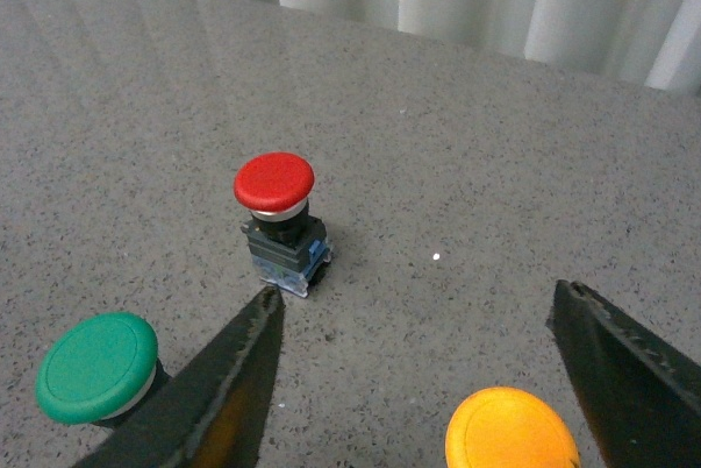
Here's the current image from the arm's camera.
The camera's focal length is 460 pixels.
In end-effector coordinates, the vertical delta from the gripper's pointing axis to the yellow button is 0.064m down.
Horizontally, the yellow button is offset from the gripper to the right.
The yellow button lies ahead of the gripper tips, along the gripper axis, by 0.009m.
